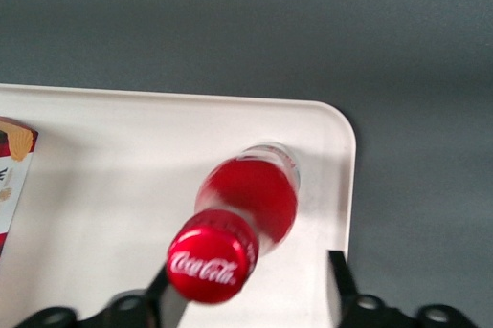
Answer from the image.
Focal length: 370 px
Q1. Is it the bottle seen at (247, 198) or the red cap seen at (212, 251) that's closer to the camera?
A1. the red cap

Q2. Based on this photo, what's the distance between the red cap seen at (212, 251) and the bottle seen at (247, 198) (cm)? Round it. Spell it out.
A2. four centimetres

